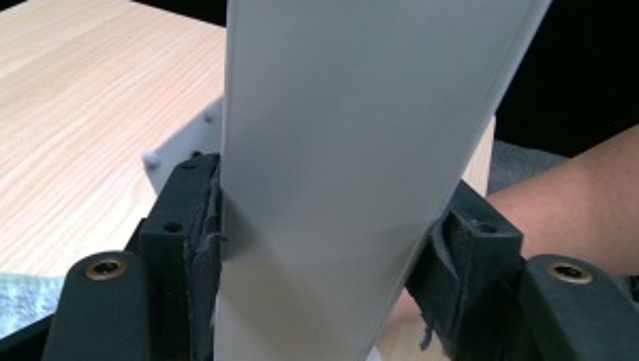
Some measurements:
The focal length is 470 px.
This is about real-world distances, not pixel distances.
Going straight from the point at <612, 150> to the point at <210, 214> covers 27 cm.
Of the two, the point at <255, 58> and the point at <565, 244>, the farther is the point at <565, 244>.
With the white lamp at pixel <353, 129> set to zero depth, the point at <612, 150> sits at 20 cm.
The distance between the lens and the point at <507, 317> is 8 cm.
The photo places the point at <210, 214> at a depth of 9 cm.
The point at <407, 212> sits 9 cm from the camera.
